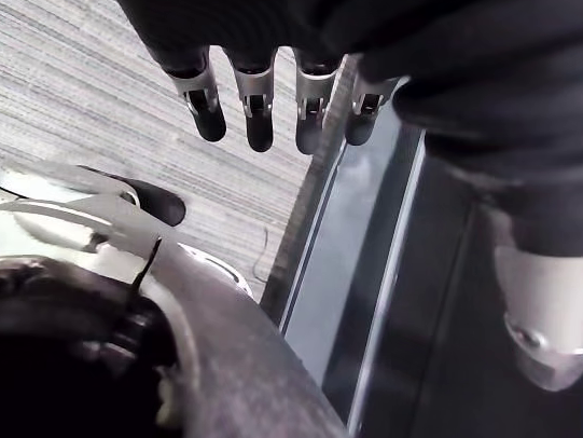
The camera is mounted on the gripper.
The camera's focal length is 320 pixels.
- depth of the floor at (52, 97)
- about 492 millimetres
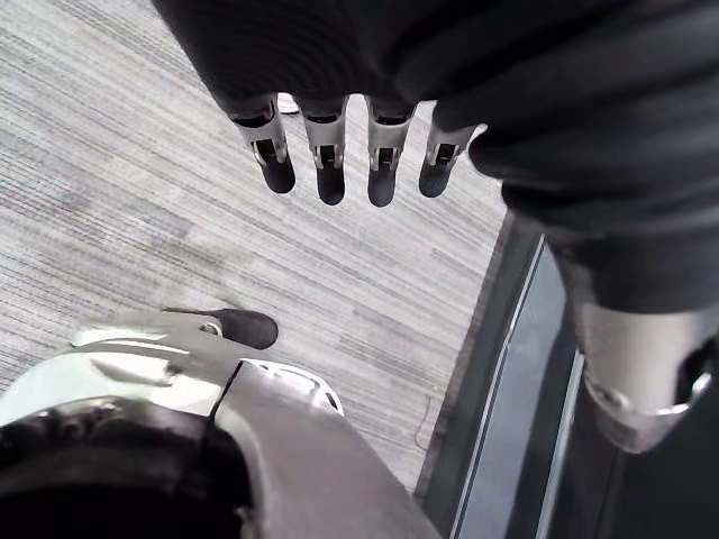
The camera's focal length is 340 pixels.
- depth of the floor at (135, 168)
- about 509 millimetres
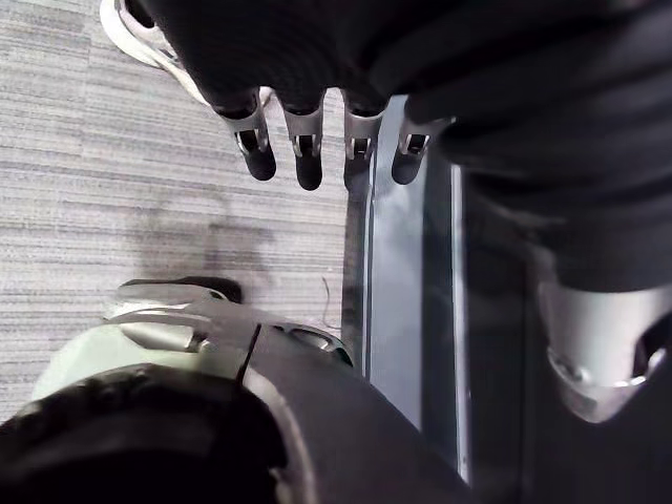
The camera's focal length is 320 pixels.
- depth of the surface at (338, 74)
- about 75 millimetres
